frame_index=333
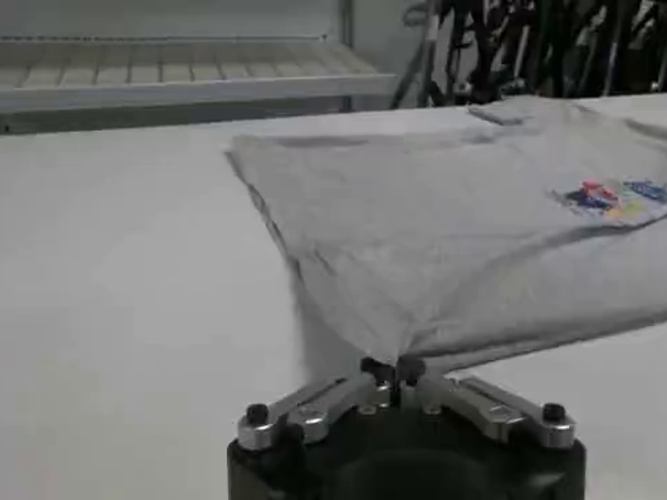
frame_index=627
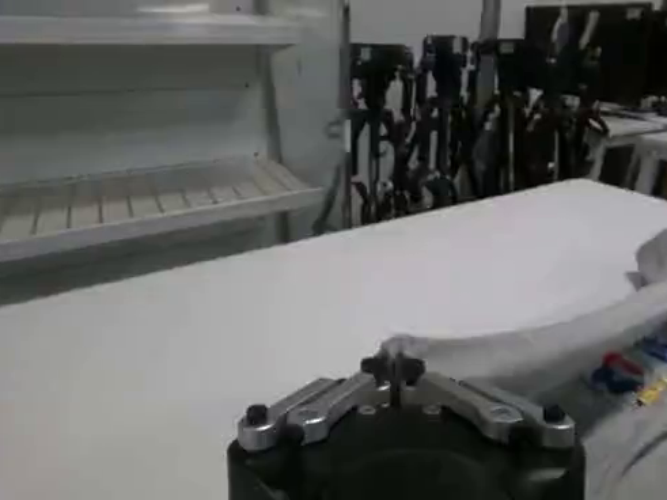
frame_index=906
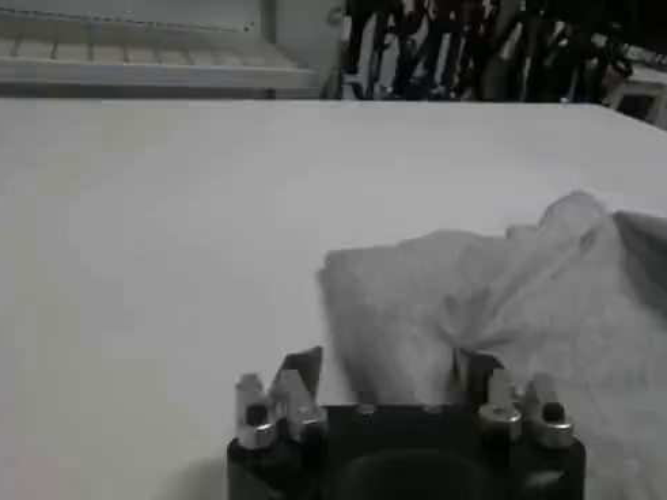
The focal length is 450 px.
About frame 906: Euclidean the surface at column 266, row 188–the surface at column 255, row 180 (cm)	1.6
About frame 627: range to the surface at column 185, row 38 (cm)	87.5
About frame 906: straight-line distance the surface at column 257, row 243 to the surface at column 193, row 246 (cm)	4.0
